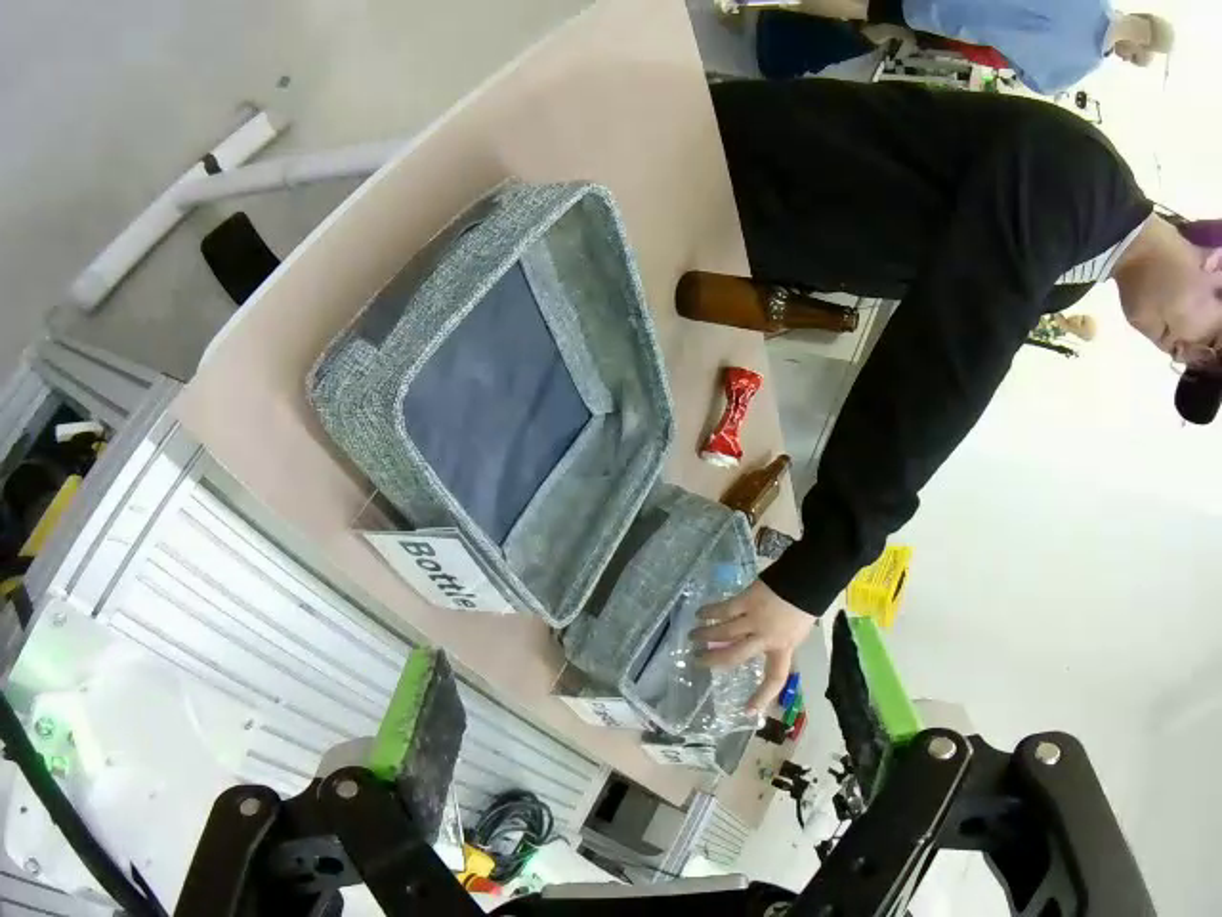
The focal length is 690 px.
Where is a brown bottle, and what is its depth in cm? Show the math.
Location: (749, 304)
Edges: (762, 332), (771, 283)
Apparent span = sqrt((771 - 762)^2 + (332 - 283)^2) = 50 px
Physical span: about 5.1 cm
Distance from the camera = focal length * physical span / apparent span = 690 * 5.1 / 50 = 70.4 cm
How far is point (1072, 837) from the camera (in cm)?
6.7
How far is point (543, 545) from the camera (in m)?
0.597
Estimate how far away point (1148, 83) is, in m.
3.410
